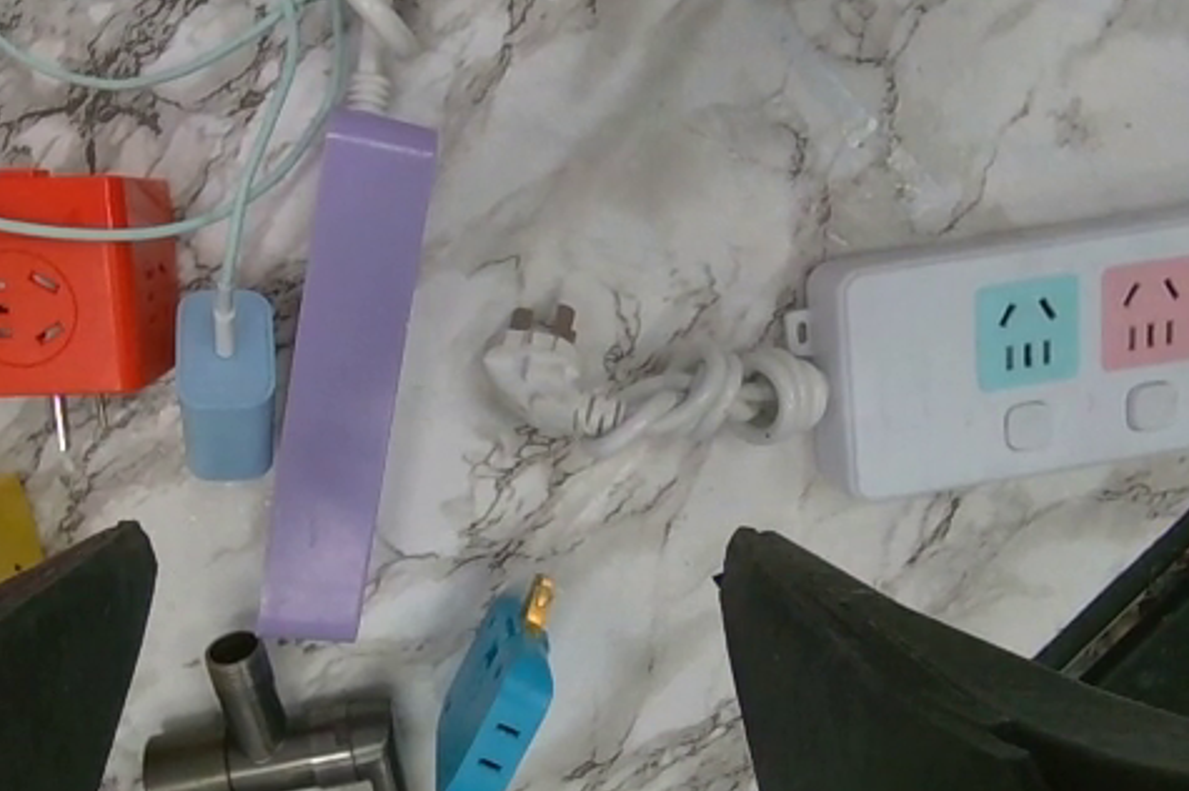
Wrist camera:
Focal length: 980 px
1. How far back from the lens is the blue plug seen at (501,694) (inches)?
12
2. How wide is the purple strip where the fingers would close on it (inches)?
1
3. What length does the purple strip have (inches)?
6
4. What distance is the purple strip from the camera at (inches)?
11
